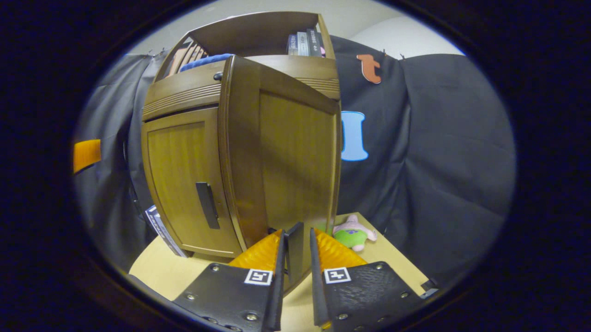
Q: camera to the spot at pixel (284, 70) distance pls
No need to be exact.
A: Maybe 27 centimeters.
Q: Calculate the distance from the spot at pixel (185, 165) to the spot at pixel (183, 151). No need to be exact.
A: My estimate is 4 centimeters.
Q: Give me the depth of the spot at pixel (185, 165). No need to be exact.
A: Looks like 29 centimeters.
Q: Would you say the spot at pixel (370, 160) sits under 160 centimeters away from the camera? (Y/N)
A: Y
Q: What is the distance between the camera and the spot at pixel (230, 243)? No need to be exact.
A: That's 36 centimeters.
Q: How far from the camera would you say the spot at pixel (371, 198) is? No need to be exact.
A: Its depth is about 91 centimeters.
